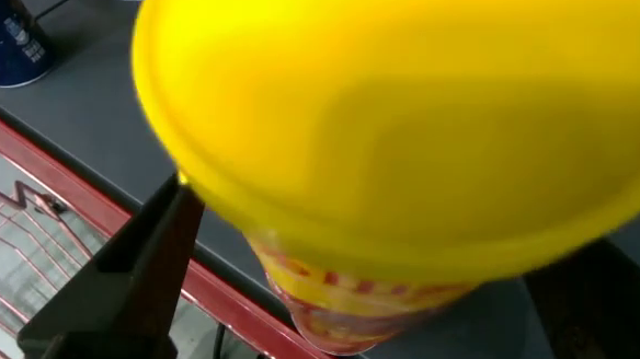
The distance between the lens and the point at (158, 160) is 0.28 m.
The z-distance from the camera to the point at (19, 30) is 0.29 m.
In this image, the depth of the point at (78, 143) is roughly 0.29 m.
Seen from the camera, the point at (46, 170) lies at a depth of 0.28 m.
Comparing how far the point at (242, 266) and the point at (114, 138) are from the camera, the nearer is the point at (242, 266).
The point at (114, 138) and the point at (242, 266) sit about 0.16 m from each other.
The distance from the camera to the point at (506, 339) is 0.22 m.
